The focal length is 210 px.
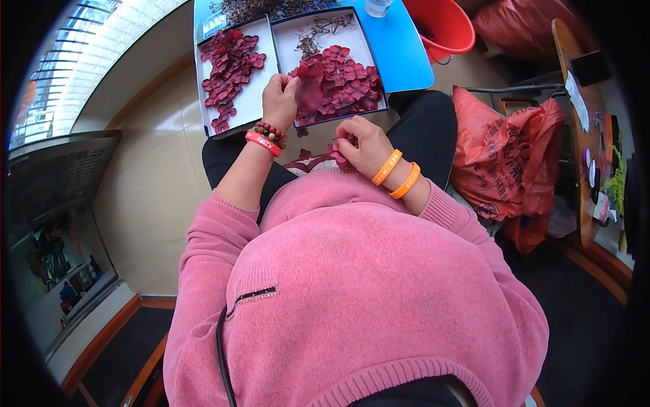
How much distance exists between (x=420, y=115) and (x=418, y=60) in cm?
15.4

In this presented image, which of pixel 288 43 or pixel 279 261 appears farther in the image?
pixel 288 43

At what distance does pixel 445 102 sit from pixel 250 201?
502 millimetres

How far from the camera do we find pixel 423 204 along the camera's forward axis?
0.919ft

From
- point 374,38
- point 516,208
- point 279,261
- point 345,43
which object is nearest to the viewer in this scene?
point 279,261

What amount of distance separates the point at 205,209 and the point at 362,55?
46.4 cm

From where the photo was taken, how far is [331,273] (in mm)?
161

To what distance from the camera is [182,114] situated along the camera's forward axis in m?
0.85

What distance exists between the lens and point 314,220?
213mm

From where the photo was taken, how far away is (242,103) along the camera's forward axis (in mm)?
429

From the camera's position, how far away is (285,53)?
1.295 feet

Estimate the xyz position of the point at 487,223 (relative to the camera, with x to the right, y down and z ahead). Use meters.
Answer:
(0.735, 0.077, 0.709)

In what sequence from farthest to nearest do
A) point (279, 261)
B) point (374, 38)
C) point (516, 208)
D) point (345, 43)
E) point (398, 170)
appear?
1. point (516, 208)
2. point (345, 43)
3. point (374, 38)
4. point (398, 170)
5. point (279, 261)

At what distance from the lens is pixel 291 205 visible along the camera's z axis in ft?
1.04

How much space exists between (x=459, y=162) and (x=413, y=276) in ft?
1.84

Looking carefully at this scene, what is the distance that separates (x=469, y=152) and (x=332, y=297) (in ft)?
2.05

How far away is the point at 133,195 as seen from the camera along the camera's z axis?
1.23 m

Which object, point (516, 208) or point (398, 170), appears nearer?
point (398, 170)

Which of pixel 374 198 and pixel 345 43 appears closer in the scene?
pixel 374 198

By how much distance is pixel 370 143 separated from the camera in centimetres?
27.0

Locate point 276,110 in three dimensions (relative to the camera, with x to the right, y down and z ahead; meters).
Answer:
(-0.072, -0.150, 0.292)

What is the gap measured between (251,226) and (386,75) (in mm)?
413

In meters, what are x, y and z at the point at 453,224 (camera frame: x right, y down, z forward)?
(0.199, 0.027, 0.271)
